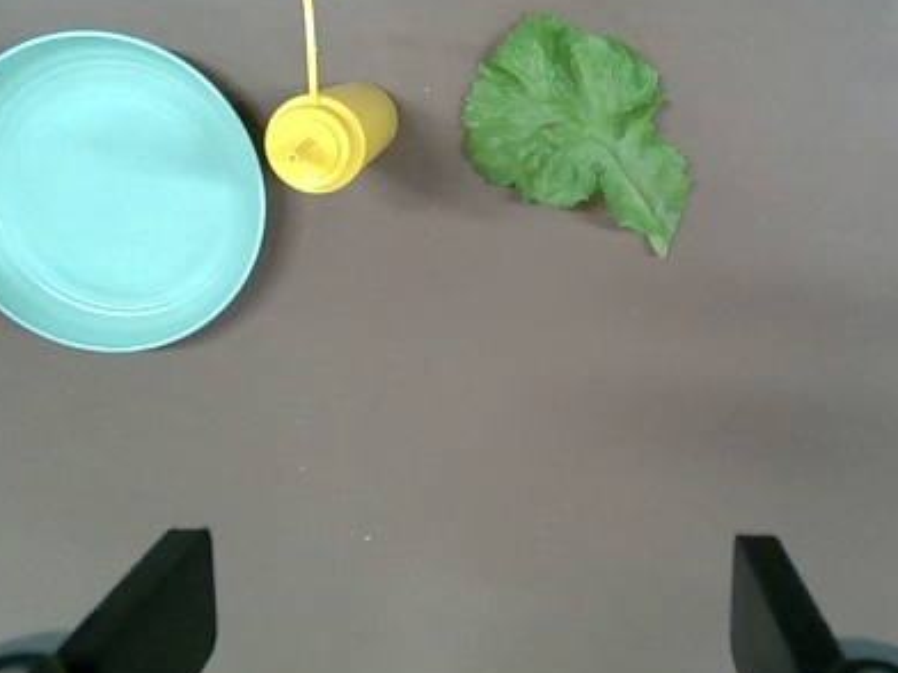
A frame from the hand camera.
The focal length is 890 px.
The estimated width of the leaf at (562,104) is 14.0 centimetres.
Relative to the camera, the round mint-green plate sits at a depth of 55.2 centimetres.
